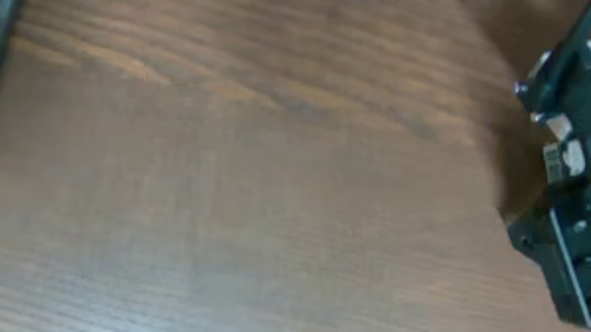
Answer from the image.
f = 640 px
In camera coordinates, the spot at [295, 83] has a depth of 432 mm.
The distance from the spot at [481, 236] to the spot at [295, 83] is 161 mm.
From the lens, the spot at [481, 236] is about 434 mm away.
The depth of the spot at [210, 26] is 430 mm.
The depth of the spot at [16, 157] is 406 mm.
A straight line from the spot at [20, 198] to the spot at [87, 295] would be 75 mm long.
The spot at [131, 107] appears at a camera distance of 418 mm.
